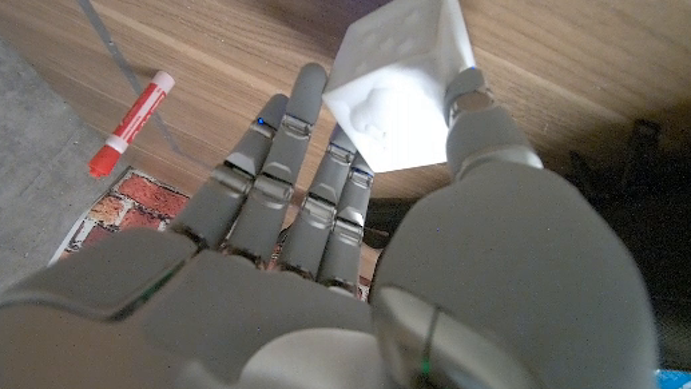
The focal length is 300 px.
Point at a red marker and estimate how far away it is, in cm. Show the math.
Location: (103, 162)
Edges: (94, 175), (168, 76)
Apparent size = sqrt((168 - 94)**2 + (175 - 76)**2) = 124 px
Actual size ~ 11.8 cm
Distance = focal length * actual size / apparent size = 300 * 11.8 / 124 = 28.5 cm
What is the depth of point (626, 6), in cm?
12.7
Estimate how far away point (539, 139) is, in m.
0.200
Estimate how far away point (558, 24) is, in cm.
14.2
